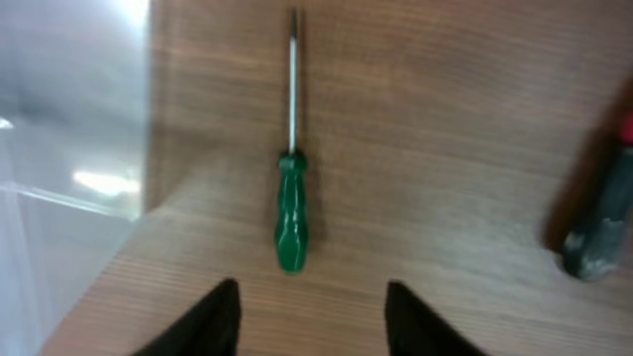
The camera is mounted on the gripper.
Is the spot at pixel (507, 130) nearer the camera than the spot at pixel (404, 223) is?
yes
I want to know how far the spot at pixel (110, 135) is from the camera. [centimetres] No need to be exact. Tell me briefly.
18 cm or so.
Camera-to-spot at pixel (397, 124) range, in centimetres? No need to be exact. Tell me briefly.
The spot at pixel (397, 124) sits about 16 cm away.
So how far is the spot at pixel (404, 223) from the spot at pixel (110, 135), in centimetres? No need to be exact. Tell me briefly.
Approximately 17 cm.
